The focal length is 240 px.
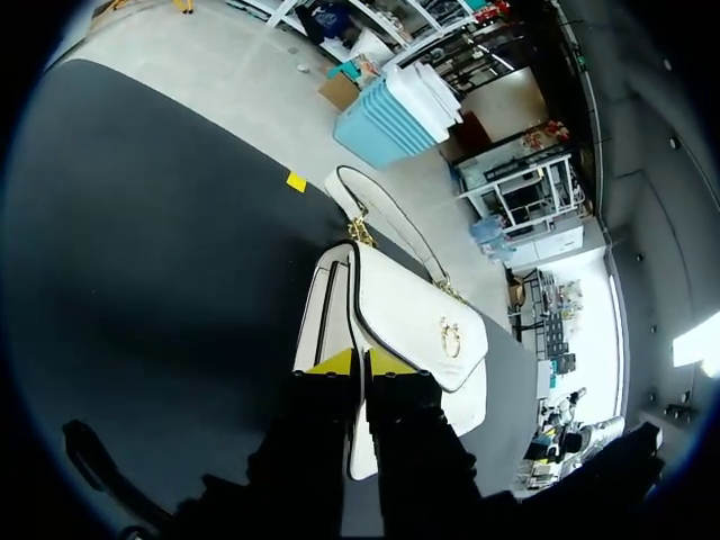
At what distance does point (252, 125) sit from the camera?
3.416 feet

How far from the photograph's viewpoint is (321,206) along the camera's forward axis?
7.55 inches

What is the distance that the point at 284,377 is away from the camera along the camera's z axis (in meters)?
0.13

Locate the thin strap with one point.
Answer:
(388, 219)

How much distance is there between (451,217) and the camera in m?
2.76

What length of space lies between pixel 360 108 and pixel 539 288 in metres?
5.43

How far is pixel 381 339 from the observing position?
0.12m

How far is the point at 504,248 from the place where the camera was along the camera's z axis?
10.699 ft

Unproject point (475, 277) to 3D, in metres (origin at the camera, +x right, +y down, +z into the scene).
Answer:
(1.526, 0.123, 2.885)

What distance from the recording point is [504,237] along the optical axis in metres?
3.20

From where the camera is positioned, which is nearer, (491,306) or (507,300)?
(491,306)

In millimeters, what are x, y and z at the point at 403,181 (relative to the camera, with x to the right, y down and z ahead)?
(400, -789, 2058)

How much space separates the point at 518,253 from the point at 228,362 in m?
5.29

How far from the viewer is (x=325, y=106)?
1.52 metres

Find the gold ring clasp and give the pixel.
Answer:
(450, 333)

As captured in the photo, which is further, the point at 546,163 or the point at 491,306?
the point at 491,306

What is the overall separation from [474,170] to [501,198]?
60.5cm

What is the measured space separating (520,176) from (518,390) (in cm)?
337.9

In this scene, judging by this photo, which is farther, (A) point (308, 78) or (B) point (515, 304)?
(B) point (515, 304)
